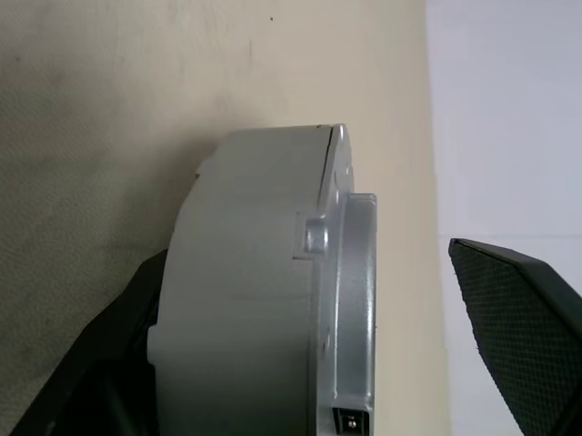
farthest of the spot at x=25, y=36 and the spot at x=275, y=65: spot at x=275, y=65
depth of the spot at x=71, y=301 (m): 0.074
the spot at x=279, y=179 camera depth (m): 0.074
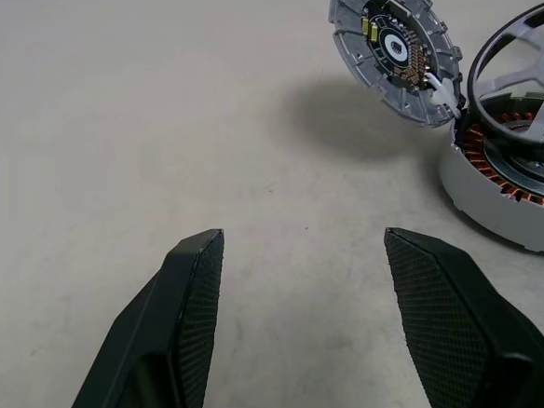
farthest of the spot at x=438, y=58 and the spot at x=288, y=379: spot at x=438, y=58
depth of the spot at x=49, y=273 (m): 0.168
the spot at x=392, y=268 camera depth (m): 0.106
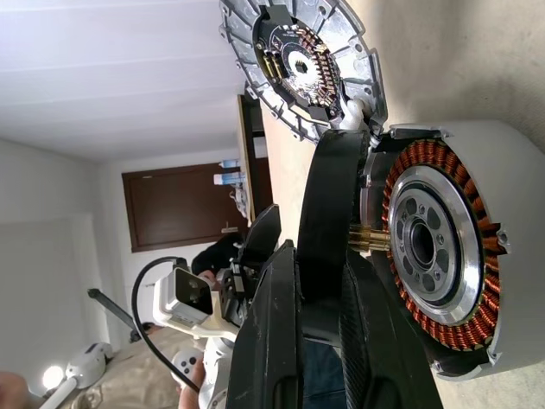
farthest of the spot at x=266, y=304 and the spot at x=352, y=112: spot at x=352, y=112
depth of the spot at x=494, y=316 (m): 0.107
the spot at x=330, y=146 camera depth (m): 0.100
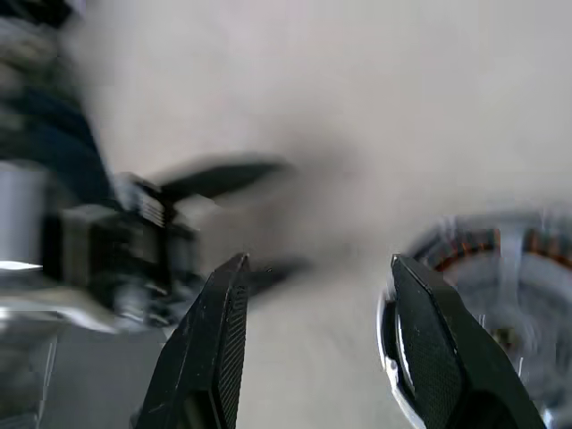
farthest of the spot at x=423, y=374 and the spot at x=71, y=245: spot at x=71, y=245
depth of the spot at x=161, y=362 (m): 0.068
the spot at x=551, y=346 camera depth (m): 0.130
